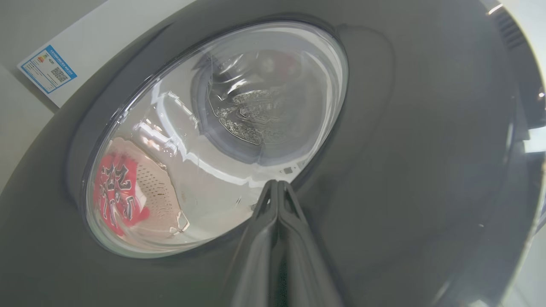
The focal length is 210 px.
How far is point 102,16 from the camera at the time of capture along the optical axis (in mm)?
304

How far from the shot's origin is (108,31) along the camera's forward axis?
31.7 cm

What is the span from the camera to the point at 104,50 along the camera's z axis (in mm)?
332

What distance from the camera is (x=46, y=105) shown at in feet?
1.241

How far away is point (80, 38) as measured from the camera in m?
0.318

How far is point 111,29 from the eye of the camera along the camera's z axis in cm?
31.5
